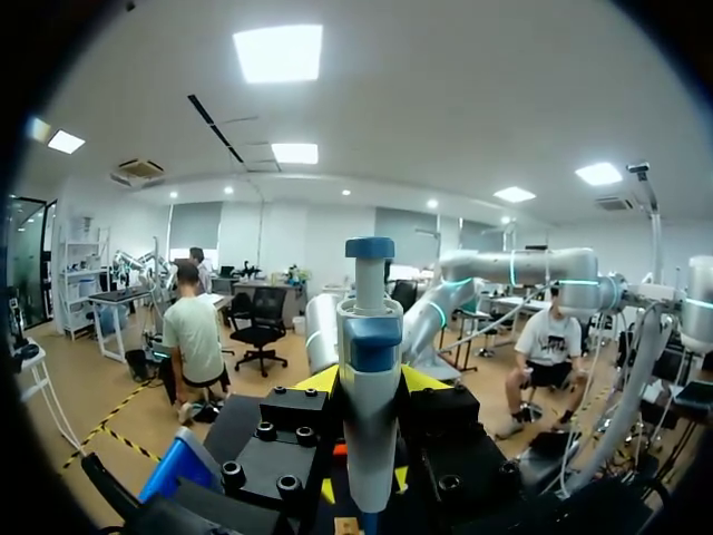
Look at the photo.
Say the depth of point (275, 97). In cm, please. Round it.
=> Estimated at 150 cm.
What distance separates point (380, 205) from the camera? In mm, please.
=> The camera is 5355 mm from point (380, 205).
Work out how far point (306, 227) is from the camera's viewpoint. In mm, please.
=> That's 5127 mm.
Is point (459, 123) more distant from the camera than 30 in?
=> Yes.
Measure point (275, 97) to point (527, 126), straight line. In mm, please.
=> Somewhere around 2352 mm.
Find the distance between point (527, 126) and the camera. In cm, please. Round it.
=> Its depth is about 153 cm.
